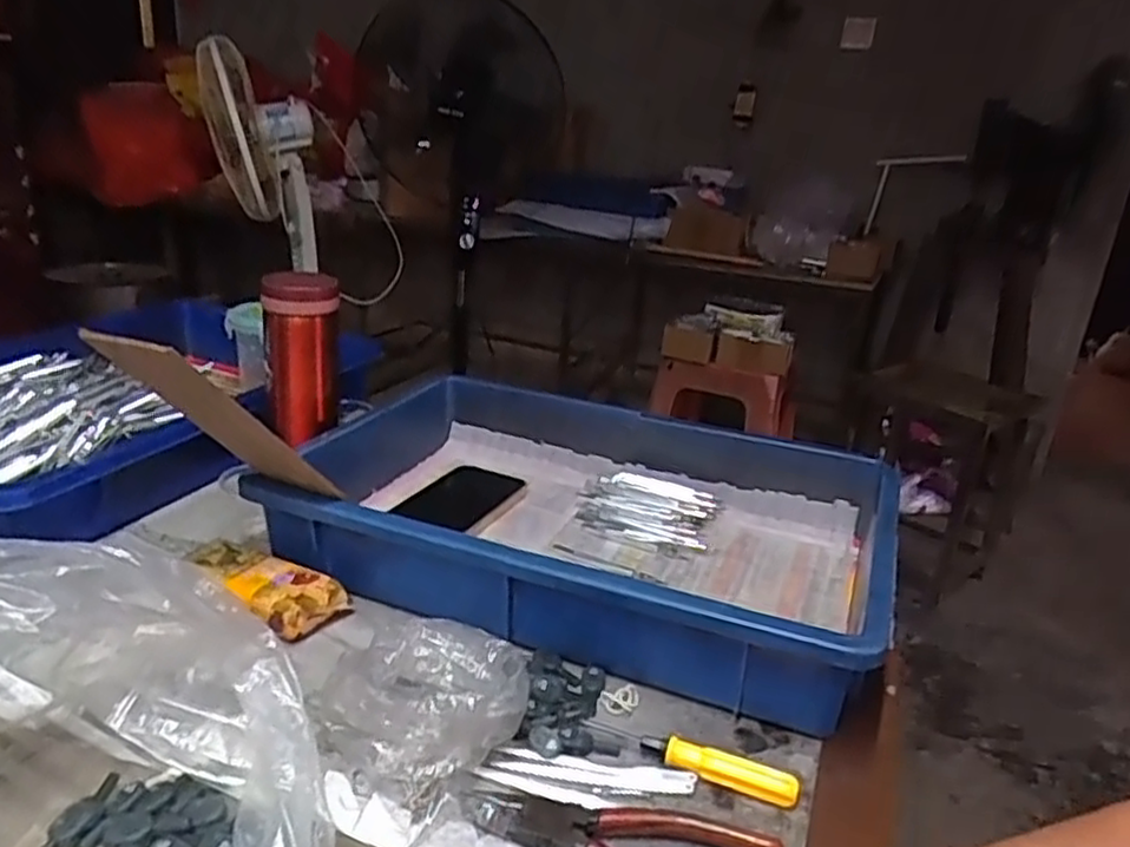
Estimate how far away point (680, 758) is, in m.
0.429
